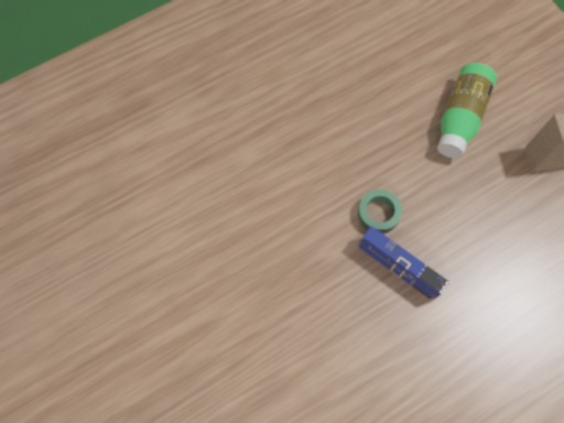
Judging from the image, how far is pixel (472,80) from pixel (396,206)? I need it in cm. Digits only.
18

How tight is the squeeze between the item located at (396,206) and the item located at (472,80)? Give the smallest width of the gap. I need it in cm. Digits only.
8

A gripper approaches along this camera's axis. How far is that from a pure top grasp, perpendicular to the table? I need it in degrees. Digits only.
20

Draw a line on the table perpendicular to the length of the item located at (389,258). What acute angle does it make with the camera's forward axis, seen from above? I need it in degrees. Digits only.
38

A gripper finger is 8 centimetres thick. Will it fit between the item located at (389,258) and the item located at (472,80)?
Yes

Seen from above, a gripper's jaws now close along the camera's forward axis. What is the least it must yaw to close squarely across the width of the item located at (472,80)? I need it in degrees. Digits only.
67

